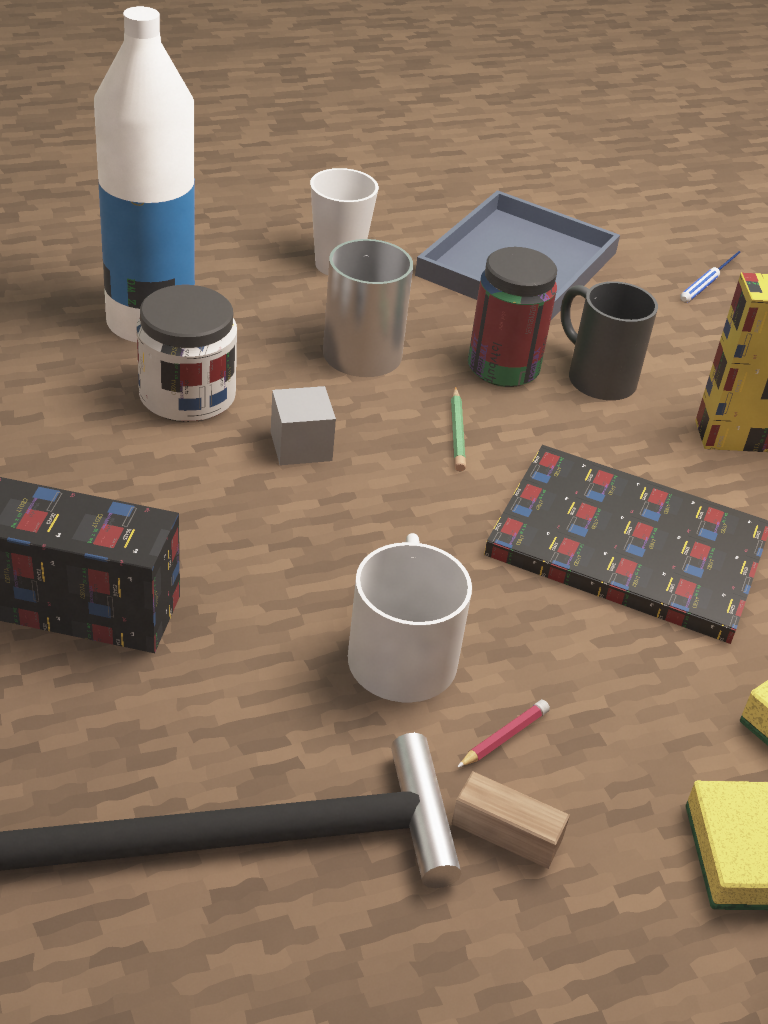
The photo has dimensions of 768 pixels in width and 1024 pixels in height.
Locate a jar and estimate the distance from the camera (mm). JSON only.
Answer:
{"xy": [186, 353], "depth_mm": 1189}

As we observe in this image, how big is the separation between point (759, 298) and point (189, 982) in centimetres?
73.3

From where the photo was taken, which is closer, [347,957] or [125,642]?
[347,957]

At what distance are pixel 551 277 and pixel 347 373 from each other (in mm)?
217

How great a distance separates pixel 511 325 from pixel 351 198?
28.0 centimetres

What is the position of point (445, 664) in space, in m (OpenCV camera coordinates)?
(0.046, 0.113, 1.007)

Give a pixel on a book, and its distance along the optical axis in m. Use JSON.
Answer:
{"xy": [631, 542], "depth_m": 1.151}

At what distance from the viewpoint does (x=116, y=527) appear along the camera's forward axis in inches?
39.39

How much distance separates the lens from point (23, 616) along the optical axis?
40.70 inches

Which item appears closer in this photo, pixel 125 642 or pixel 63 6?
pixel 125 642

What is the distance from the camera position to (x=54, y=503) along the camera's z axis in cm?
101.4

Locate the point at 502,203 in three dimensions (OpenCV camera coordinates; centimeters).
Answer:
(13.8, -35.9, 157.8)

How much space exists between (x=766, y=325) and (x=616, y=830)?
0.488 meters

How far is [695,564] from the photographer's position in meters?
1.137

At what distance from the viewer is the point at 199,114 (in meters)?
1.705

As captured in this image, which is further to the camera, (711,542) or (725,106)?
(725,106)

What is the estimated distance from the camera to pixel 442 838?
2.954ft

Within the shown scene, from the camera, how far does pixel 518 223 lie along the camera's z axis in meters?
1.566

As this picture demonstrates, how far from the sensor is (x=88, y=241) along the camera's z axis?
1.460 metres
